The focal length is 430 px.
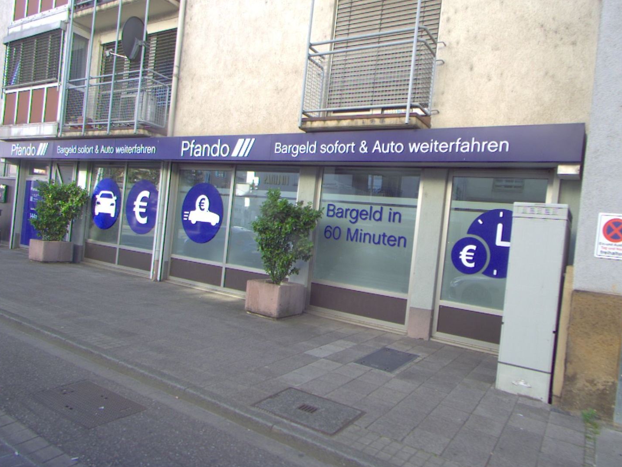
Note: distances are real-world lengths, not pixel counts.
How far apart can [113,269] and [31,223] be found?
220cm

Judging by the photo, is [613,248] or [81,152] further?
[81,152]

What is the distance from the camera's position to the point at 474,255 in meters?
5.84

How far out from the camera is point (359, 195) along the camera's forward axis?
8.55 meters

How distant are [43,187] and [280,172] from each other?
596cm

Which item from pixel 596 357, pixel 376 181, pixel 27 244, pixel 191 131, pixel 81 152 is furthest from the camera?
pixel 27 244

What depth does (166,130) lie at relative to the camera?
948cm

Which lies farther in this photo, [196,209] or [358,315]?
[196,209]

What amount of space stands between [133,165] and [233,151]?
15.4 ft

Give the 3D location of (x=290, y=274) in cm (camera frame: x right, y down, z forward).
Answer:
(-32, 66, 718)

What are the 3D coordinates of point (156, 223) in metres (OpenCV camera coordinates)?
(-3.28, -0.20, 9.52)

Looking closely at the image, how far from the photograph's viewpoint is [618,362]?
11.7ft

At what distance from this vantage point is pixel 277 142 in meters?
7.25

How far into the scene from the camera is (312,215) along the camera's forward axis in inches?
262

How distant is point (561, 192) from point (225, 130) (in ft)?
20.1

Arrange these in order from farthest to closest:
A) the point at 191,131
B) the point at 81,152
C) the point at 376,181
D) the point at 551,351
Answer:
the point at 81,152 → the point at 191,131 → the point at 376,181 → the point at 551,351

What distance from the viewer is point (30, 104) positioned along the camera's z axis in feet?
39.0

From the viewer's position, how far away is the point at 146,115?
946 centimetres

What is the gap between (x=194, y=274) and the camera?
29.4 feet

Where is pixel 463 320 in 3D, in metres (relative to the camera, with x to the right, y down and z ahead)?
(2.15, 1.17, 5.81)

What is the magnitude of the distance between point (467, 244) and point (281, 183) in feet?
20.0

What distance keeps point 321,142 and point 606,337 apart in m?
4.59
